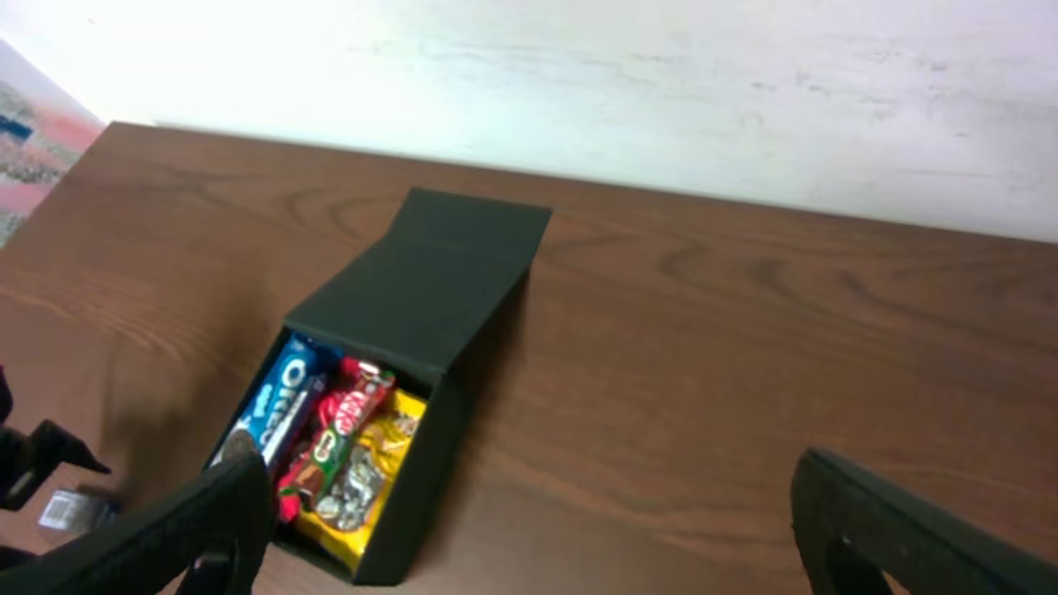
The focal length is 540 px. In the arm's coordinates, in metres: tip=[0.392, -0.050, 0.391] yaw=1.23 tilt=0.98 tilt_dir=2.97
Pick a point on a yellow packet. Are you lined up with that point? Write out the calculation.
Yellow packet: at (339, 523)
Where the gripper would land if it went straight down: (648, 585)
Offset right in the picture ≈ -0.256 m
Offset up in the picture ≈ 0.046 m
Picture right, in the arm's axes = (cos(yaw), sin(yaw)) = (cos(1.23), sin(1.23)) = (0.334, 0.942)
Picture up, in the arm's axes = (-sin(yaw), cos(yaw)) = (-0.942, 0.334)
Move = offset right × picture right + offset up × picture up = -0.256 × (0.334, 0.942) + 0.046 × (-0.942, 0.334) = (-0.129, -0.226) m
Target = tip + move = (0.392, -0.050) + (-0.129, -0.226) = (0.263, -0.276) m
Length of the move = √((-0.129)² + (-0.226)²) = 0.260 m
Lined up (within 0.02 m)? 0.260 ≥ 0.02, so no
